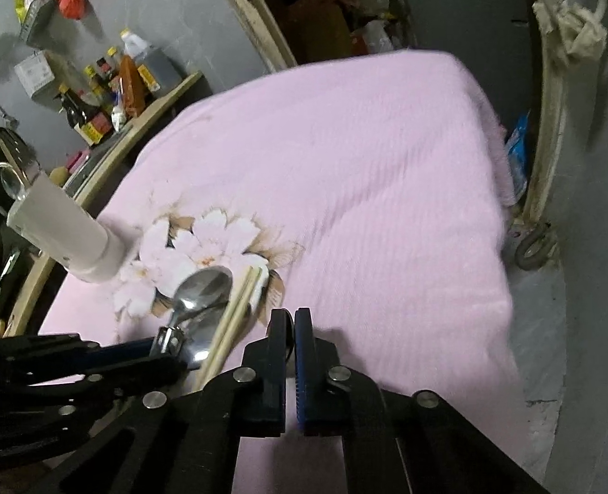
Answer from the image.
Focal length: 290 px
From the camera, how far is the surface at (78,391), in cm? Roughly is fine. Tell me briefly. Estimated at 8 cm.
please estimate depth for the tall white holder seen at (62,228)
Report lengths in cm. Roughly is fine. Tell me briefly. Its depth is about 20 cm.
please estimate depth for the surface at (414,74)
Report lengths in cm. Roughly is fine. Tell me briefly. 25 cm or so.
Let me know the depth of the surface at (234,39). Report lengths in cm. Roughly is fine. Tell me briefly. 59 cm or so.
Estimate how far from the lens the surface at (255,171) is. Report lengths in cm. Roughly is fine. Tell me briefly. Around 24 cm.
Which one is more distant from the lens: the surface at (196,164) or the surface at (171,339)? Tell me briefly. That would be the surface at (196,164).
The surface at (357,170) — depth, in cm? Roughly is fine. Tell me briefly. The surface at (357,170) sits about 20 cm away.
